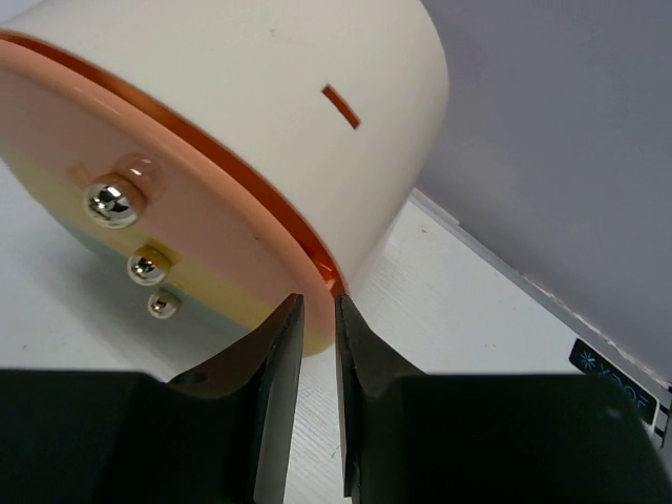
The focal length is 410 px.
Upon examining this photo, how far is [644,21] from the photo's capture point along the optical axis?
276 millimetres

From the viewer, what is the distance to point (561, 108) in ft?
1.131

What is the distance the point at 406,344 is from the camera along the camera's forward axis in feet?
1.321

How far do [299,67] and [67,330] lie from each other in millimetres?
295

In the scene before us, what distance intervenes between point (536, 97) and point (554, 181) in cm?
8.6

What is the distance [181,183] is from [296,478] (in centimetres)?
27.5

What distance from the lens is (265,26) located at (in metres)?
0.170

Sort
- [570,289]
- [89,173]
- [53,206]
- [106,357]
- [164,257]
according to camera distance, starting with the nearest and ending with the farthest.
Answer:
[89,173] < [164,257] < [53,206] < [106,357] < [570,289]

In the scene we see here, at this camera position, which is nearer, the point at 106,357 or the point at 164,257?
the point at 164,257

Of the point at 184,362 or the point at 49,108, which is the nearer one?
the point at 49,108

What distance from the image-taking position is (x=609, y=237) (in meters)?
0.398

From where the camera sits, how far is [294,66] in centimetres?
16.9

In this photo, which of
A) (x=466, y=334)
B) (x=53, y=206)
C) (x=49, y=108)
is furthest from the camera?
(x=466, y=334)

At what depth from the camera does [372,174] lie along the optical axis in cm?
18.9

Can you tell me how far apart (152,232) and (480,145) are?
1.097 feet

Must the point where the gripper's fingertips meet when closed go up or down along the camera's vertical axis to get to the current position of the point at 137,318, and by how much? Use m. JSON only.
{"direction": "down", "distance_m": 0.035}

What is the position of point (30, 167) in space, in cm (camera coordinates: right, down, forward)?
(-16.4, -4.9, 21.9)

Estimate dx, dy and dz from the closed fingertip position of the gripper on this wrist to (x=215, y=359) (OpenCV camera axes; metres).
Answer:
(-0.020, 0.005, -0.061)

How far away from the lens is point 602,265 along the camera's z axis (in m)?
0.424

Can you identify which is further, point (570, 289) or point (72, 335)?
point (570, 289)

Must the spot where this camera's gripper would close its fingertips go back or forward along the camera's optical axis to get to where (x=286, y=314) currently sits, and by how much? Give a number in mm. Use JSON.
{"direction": "back", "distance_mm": 28}

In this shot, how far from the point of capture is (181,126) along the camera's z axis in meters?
0.139

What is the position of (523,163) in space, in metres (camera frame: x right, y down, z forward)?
(0.184, -0.093, 0.401)

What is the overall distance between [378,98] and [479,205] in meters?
0.312

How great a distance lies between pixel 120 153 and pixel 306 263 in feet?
0.266

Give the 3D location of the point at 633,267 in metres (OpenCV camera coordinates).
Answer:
(0.296, 0.009, 0.405)

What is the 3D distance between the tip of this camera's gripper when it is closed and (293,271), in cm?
2.1
